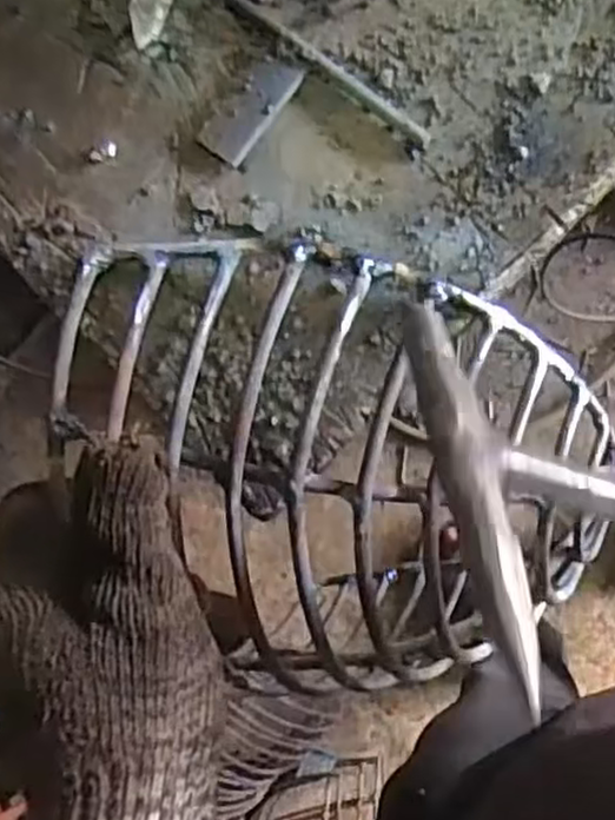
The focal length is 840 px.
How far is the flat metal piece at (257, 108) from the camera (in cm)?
28.6
